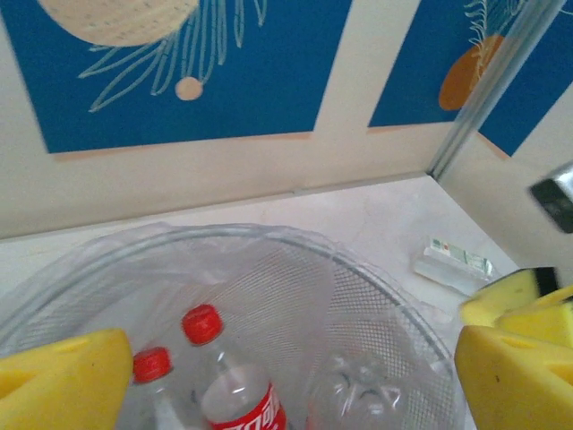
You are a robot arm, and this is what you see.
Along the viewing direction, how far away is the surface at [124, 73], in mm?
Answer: 437 mm
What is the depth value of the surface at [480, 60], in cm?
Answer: 69.4 cm
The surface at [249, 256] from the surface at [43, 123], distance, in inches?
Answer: 14.5 in
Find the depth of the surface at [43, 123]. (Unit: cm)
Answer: 43.7 cm
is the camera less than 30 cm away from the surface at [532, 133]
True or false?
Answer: False
